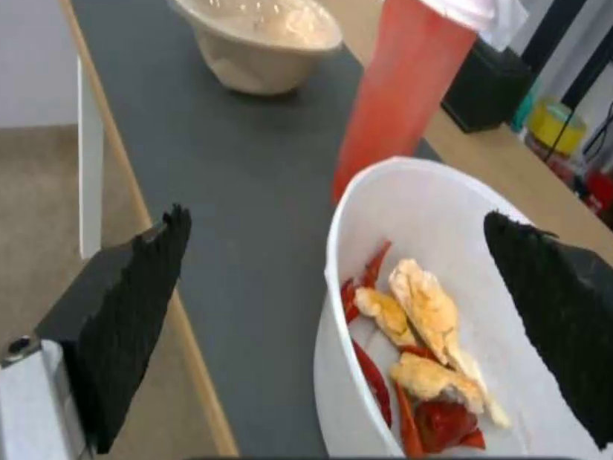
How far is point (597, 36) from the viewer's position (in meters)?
1.051

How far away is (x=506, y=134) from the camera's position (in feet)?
2.213

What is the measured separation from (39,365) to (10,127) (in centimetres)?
159.7

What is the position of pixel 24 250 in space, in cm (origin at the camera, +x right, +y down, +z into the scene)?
(-82.9, 4.4, 106.2)

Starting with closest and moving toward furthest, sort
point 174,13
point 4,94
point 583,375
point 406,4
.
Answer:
point 583,375 → point 406,4 → point 174,13 → point 4,94

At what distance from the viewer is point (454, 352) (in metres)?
0.292

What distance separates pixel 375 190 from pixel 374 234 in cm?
4.0

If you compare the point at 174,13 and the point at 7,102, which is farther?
the point at 7,102

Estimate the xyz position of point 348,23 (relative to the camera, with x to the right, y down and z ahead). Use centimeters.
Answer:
(8.4, -30.9, 70.9)

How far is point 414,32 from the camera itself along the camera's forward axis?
265 millimetres

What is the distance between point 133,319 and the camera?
0.306ft

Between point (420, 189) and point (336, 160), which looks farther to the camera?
point (336, 160)

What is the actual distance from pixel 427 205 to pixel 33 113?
1.501m

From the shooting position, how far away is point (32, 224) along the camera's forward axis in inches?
43.88

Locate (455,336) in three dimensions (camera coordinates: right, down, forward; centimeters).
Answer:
(12.7, 6.8, 30.6)

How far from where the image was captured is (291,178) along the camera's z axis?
0.414 meters

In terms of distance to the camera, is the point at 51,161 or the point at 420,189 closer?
the point at 420,189

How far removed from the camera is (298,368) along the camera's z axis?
11.72 inches

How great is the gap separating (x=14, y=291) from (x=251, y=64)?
0.992 m

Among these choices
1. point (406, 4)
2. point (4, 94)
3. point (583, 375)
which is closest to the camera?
point (583, 375)

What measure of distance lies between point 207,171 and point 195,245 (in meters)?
0.078

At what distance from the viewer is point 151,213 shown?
1.073ft

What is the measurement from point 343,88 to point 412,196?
28.4cm
